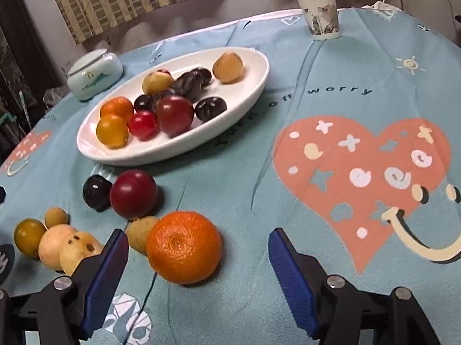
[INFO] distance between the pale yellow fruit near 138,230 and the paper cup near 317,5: 40 centimeters
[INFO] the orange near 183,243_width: 4 centimeters
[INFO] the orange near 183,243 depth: 13 centimeters
